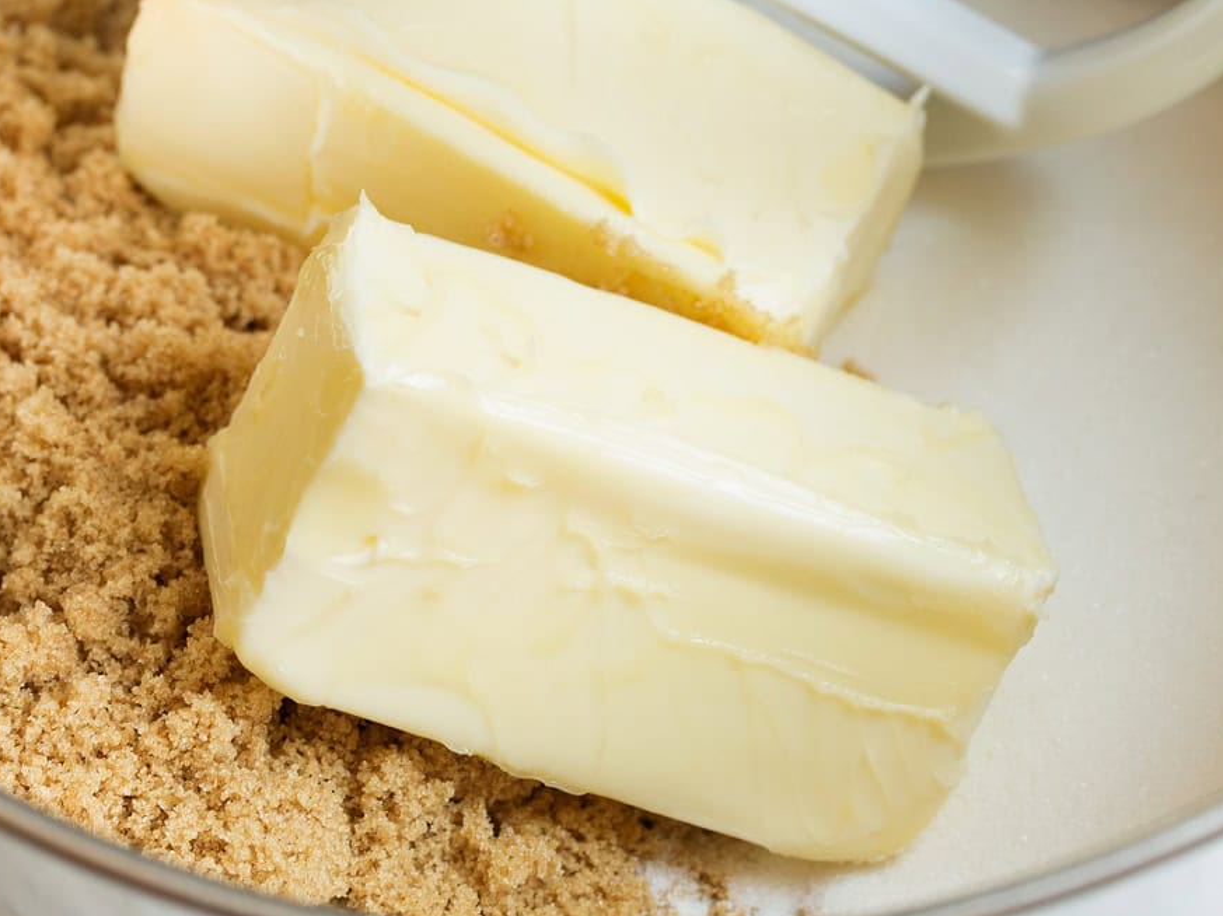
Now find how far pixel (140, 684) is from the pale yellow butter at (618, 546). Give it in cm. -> around 4.8 centimetres
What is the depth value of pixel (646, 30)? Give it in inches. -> around 12.0 inches
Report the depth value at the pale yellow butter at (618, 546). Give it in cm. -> around 26.9 centimetres
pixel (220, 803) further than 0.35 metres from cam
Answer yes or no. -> no
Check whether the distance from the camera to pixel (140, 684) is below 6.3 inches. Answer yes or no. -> no
